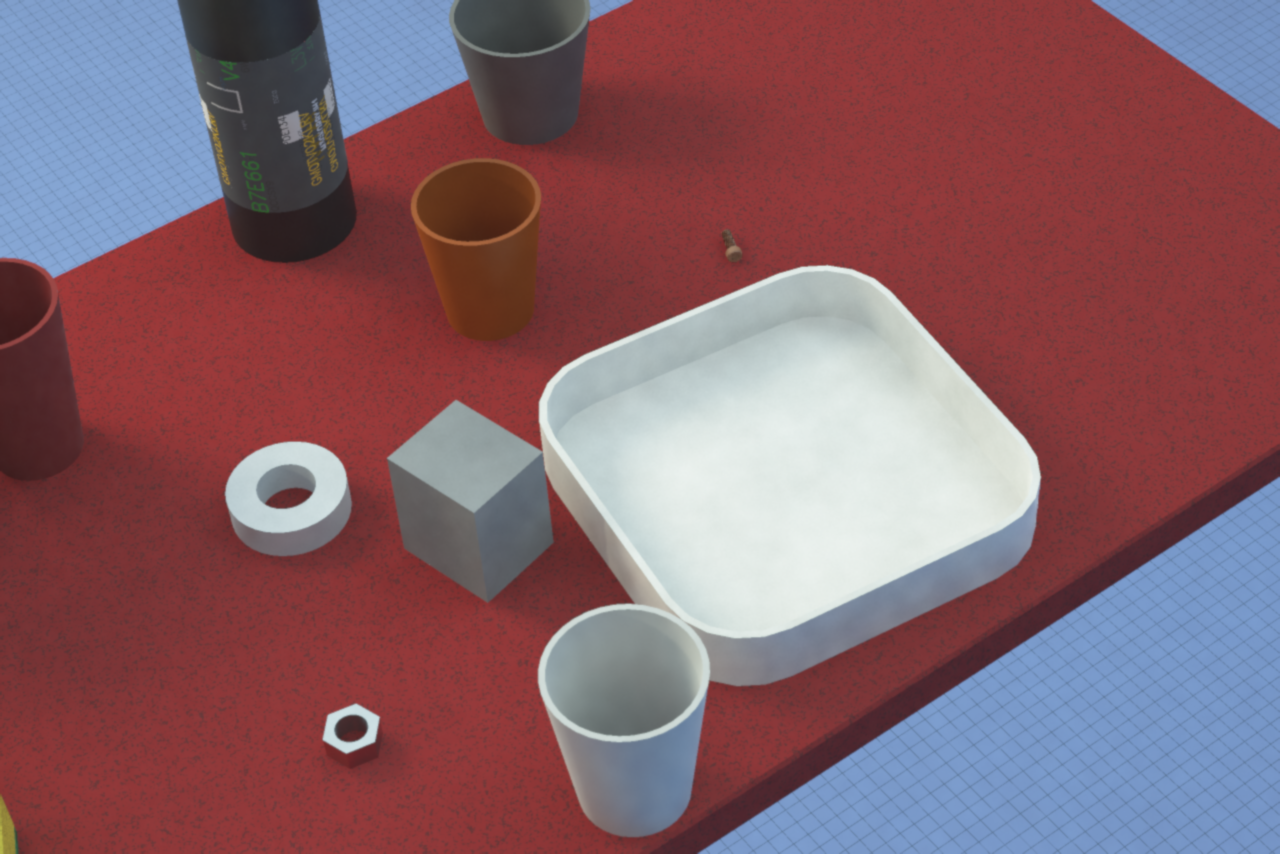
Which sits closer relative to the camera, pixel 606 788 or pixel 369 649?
pixel 606 788

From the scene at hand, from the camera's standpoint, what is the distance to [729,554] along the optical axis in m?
1.254

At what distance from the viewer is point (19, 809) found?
1171mm

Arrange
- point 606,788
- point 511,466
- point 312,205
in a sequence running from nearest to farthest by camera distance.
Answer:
point 606,788 < point 511,466 < point 312,205

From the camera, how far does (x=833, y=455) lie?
1297mm

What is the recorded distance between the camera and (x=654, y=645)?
112.8 cm

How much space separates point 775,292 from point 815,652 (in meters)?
0.240

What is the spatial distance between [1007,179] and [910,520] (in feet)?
0.921

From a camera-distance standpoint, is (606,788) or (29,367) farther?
(29,367)

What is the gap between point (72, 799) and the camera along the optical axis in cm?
117.3

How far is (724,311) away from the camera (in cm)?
133.6

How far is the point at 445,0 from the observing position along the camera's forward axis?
123.24 inches

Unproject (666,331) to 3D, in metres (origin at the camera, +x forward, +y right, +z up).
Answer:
(1.323, 0.015, 0.052)

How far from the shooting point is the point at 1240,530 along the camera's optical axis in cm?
245.4

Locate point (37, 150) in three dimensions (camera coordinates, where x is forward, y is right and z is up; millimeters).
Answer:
(2965, -742, 340)

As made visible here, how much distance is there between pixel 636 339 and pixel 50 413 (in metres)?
0.317

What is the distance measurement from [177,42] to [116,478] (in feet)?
6.176
